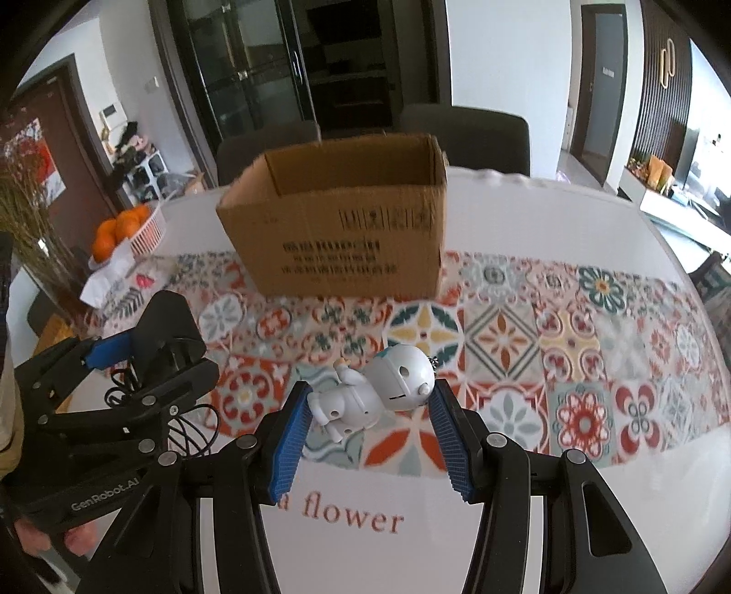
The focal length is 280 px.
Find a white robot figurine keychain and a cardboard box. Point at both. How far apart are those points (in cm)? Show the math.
White robot figurine keychain: at (397, 380), depth: about 9.9 cm
Cardboard box: at (331, 217), depth: about 24.7 cm
Gap across the image: about 12.1 cm
Depth gap = 24.7 - 9.9 = 14.8 cm
Straight-line distance = sqrt(gap across the image^2 + depth gap^2) = sqrt(12.1^2 + 14.8^2) = 19.1 cm
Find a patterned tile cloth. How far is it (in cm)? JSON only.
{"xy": [597, 362], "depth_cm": 24.7}
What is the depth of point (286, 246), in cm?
28.3
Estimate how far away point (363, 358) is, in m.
0.295
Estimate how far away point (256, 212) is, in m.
0.246
